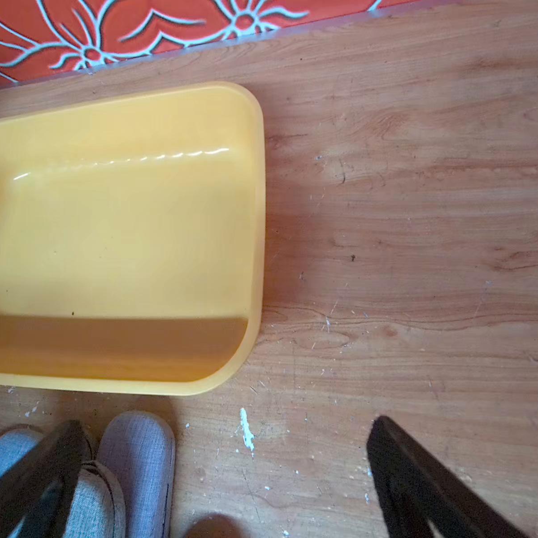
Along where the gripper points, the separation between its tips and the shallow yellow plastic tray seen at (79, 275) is 22.5cm.
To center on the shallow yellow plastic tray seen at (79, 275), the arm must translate left.
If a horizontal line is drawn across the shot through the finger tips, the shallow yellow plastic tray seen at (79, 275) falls above it.
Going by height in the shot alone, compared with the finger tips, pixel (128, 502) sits lower.
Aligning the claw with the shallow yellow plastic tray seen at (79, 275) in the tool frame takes 16.5cm left and 7.0cm down.
